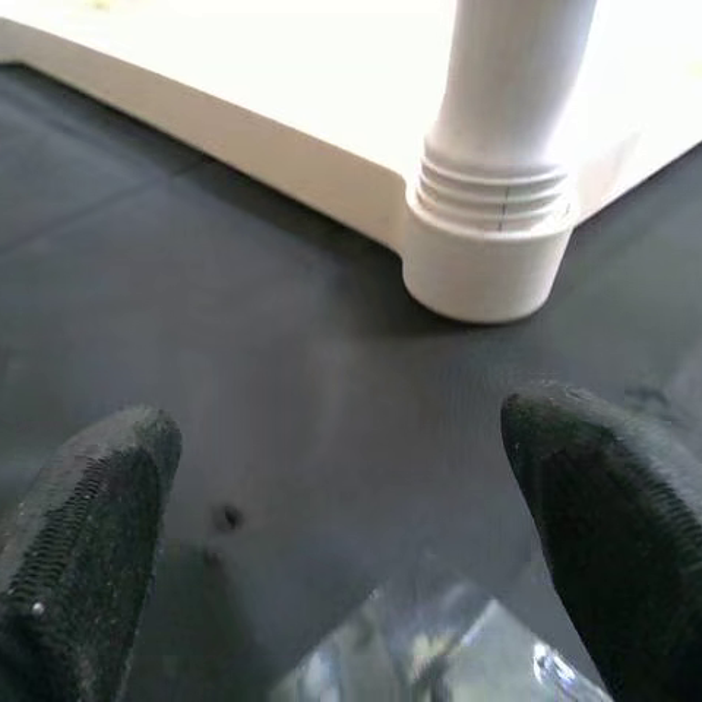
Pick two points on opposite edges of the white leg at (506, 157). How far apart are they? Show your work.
Actual size ≈ 3.8 cm
Endpoints: (424, 150), (570, 164)
Apparent size = √((570 - 424)² + (164 - 150)²) = 147 px
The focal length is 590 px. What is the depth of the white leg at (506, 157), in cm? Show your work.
Depth = focal length × actual size / apparent size = 590 × 3.8 / 147 = 15.3 cm
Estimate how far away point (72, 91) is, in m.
0.36
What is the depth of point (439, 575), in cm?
12.6
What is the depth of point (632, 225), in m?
0.23
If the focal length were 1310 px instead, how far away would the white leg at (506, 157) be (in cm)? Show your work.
Depth = focal length × actual size / apparent size = 1310 × 3.8 / 147 = 33.9 cm
